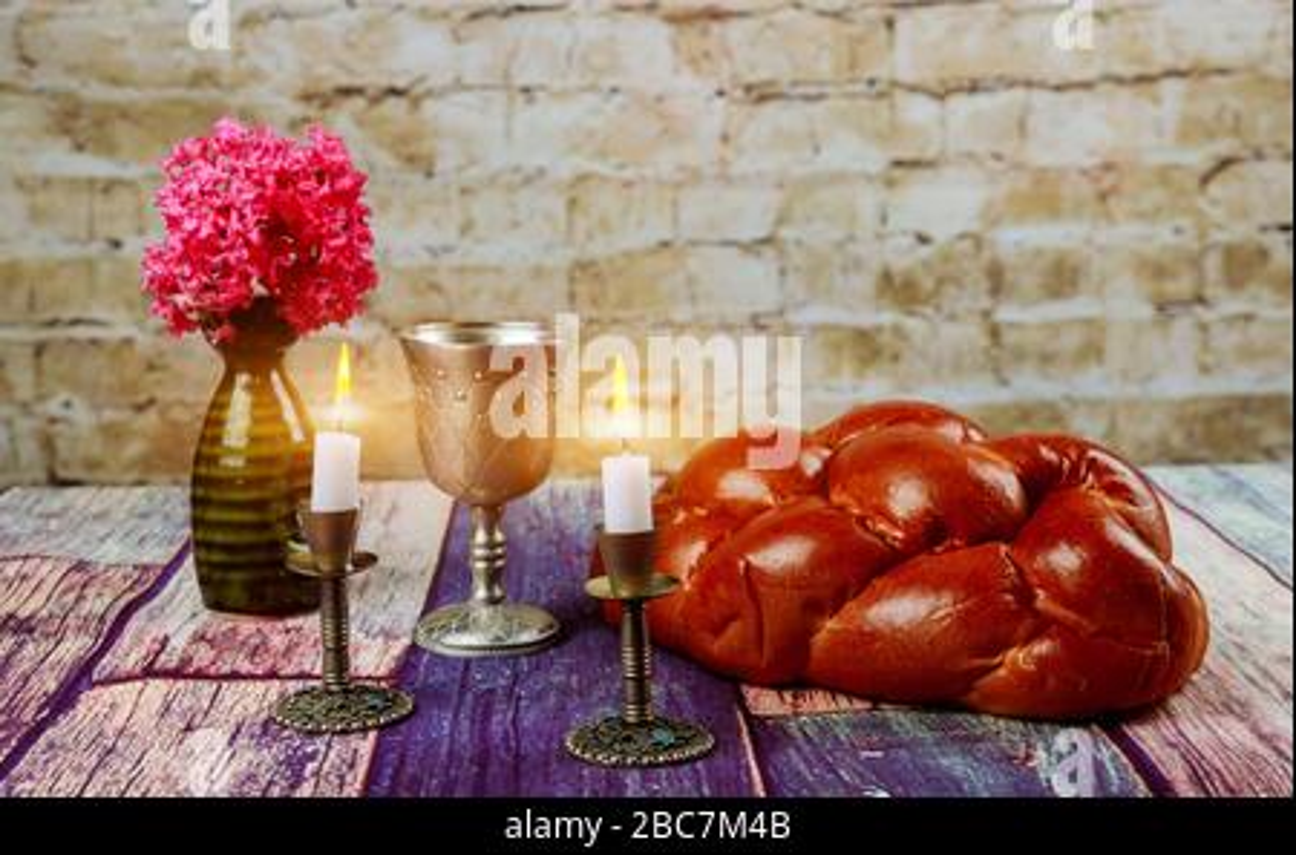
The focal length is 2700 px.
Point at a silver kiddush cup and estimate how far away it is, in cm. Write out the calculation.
Location: (485, 464)
Edge pixels: (479, 323), (491, 654)
Span in the image = √((491 - 479)² + (654 - 323)²) = 331 px
True span ≈ 15.0 cm
Depth = focal length · true span / span in the image = 2700 · 15.0 / 331 = 122.4 cm
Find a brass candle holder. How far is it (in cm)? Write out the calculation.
Location: (637, 669)
Edge pixels: (629, 534), (640, 764)
Span in the image = √((640 - 629)² + (764 - 534)²) = 230 px
True span ≈ 9.3 cm
Depth = focal length · true span / span in the image = 2700 · 9.3 / 230 = 109.2 cm
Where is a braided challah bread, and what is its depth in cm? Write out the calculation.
Location: (928, 571)
Edge pixels: (594, 571), (1199, 600)
Span in the image = √((1199 - 594)² + (600 - 571)²) = 606 px
True span ≈ 25.7 cm
Depth = focal length · true span / span in the image = 2700 · 25.7 / 606 = 114.5 cm
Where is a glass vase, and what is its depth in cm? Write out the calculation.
Location: (252, 476)
Edge pixels: (249, 611), (257, 300)
Span in the image = √((257 - 249)² + (611 - 300)²) = 311 px
True span ≈ 14.6 cm
Depth = focal length · true span / span in the image = 2700 · 14.6 / 311 = 126.8 cm
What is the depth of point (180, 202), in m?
1.24
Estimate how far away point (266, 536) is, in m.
1.27
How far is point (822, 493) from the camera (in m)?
1.21
